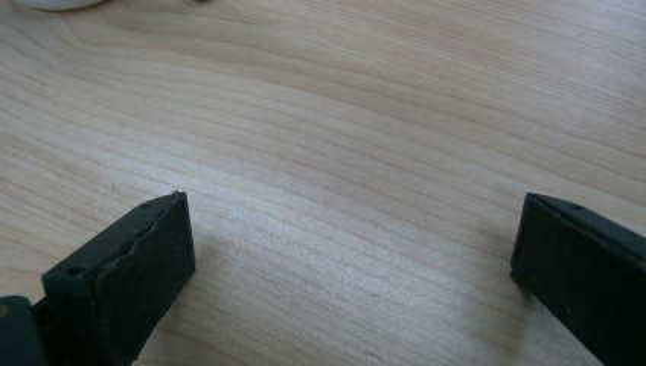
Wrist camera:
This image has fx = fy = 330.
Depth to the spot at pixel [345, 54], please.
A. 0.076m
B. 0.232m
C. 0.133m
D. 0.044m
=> C. 0.133m
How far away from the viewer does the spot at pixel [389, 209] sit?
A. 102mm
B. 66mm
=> A. 102mm
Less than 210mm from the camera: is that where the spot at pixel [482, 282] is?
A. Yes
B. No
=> A. Yes
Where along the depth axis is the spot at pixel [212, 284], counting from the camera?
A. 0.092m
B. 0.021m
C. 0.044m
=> A. 0.092m
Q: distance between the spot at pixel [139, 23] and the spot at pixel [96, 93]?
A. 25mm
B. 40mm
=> B. 40mm
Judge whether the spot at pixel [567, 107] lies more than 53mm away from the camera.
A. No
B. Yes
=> B. Yes
